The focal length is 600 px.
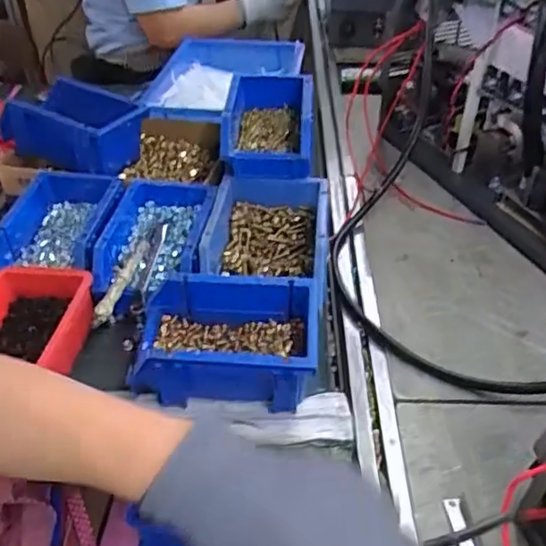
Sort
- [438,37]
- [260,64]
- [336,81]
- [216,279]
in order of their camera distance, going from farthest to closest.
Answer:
1. [336,81]
2. [260,64]
3. [438,37]
4. [216,279]

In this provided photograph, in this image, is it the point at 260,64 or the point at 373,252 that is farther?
the point at 260,64

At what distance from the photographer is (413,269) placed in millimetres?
727

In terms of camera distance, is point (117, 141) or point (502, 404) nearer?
point (502, 404)

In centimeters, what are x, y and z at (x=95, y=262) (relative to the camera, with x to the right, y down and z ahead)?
(-17.5, -1.0, 59.0)

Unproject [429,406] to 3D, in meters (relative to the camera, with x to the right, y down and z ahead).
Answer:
(0.149, 0.127, 0.561)

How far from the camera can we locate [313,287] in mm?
532

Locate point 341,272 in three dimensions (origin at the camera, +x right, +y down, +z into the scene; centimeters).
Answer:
(8.3, 0.0, 71.8)

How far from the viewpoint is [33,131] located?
73.4 cm

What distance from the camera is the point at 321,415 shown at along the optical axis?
0.516 m

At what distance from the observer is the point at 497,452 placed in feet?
1.699

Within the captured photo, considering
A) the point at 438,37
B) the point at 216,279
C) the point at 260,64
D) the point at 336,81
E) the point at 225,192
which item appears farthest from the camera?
the point at 336,81

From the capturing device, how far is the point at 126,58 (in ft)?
4.514

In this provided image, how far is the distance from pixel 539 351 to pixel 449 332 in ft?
0.306

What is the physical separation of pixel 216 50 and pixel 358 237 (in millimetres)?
463

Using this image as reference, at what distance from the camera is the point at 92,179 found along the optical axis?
2.306 feet

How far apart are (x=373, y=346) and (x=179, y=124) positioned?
1.374 ft

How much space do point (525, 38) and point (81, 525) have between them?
829mm

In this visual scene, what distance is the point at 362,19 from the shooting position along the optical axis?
4.001 feet

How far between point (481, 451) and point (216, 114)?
539 mm

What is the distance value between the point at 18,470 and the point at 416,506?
312mm

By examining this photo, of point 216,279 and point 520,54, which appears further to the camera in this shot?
point 520,54

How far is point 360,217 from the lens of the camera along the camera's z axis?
0.789m
